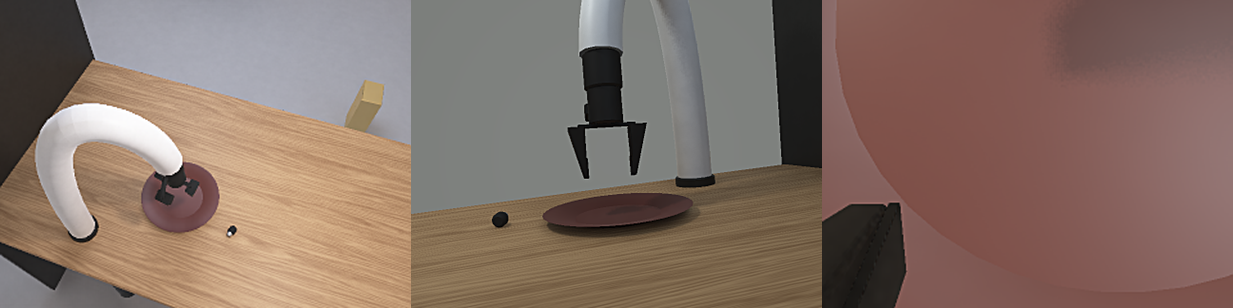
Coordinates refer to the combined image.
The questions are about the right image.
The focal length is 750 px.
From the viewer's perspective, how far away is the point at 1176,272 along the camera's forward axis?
0.216 meters

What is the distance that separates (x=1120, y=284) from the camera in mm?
220

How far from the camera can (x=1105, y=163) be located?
7.75 inches

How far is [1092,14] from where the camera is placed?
0.174m

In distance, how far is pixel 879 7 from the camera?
0.176 metres

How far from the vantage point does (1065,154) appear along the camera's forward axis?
0.196 meters

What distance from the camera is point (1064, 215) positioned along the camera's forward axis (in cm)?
20.7

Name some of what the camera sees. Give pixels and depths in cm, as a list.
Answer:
- plate (1074, 51): 17.9 cm
